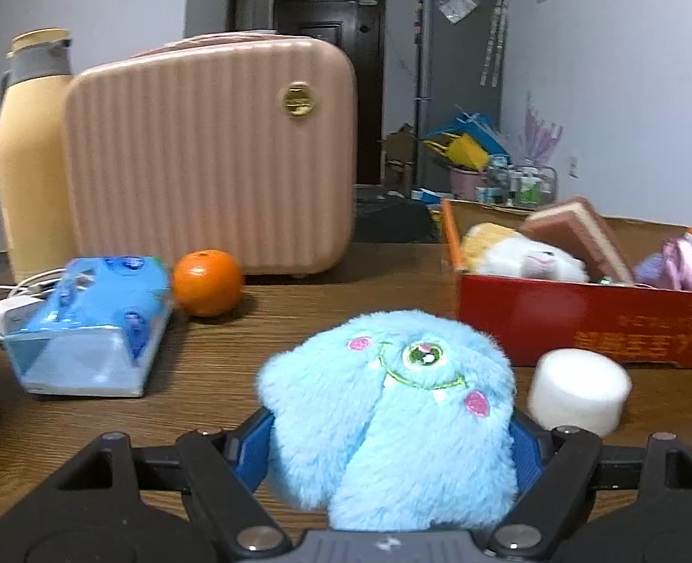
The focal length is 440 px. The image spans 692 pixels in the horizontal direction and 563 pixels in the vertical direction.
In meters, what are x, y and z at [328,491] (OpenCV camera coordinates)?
(-0.006, 0.059, 0.115)

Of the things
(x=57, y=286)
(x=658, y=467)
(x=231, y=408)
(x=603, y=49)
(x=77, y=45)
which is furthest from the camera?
(x=77, y=45)

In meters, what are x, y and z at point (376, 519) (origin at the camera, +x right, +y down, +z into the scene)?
(0.007, 0.061, 0.103)

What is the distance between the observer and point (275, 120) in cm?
37.7

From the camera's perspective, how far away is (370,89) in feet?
14.414

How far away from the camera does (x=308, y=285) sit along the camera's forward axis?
44.0 cm

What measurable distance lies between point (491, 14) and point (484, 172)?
1.238m

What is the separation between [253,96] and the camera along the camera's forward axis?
0.367 m

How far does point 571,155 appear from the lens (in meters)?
1.716

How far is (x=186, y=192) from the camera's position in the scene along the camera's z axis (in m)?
0.402

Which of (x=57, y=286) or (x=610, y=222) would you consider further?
(x=610, y=222)

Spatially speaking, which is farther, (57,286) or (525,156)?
(525,156)

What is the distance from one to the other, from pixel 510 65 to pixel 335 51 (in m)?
2.620

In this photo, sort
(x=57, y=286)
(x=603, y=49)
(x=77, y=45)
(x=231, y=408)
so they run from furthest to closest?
(x=77, y=45), (x=603, y=49), (x=57, y=286), (x=231, y=408)

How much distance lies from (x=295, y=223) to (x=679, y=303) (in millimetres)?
337

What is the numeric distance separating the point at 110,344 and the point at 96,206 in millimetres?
220

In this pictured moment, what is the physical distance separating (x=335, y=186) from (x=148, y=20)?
2.602m

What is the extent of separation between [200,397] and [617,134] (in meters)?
1.624

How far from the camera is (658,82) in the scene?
1028mm

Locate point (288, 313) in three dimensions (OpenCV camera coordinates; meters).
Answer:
(-0.050, 0.027, 0.386)

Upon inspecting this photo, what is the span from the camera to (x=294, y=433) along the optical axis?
0.124 meters

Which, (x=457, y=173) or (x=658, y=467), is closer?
(x=658, y=467)

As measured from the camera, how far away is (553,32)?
177.7 centimetres
